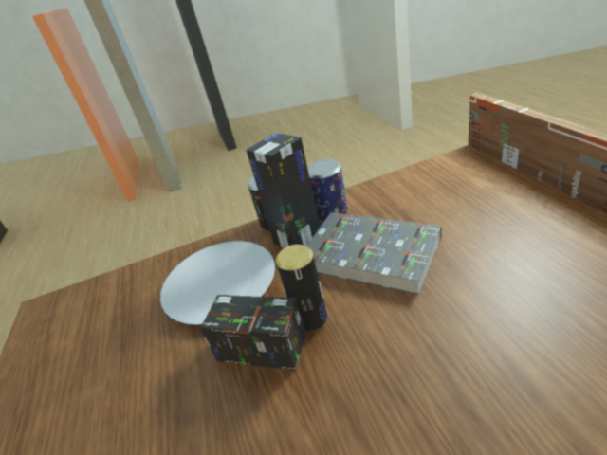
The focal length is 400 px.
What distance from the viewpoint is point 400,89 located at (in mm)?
2422

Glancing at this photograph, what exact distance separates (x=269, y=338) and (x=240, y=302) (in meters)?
0.077

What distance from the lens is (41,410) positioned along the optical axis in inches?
22.96

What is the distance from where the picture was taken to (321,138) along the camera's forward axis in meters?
2.730

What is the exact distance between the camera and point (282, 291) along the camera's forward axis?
27.47 inches

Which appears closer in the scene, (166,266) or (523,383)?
(523,383)

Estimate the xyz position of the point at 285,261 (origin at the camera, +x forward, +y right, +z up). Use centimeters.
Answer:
(54.9, -2.4, -4.6)

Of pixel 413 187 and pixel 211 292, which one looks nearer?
pixel 211 292

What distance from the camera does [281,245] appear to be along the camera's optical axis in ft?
2.615

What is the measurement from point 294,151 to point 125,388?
463 millimetres

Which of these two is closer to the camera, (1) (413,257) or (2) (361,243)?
(1) (413,257)

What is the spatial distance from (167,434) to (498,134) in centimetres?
85.1

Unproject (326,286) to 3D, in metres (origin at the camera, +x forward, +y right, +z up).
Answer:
(0.687, 0.039, -0.101)

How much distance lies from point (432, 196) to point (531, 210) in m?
0.175

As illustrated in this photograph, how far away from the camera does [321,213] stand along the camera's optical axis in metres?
0.834

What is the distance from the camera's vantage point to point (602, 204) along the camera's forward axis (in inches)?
28.24

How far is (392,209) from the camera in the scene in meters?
0.833
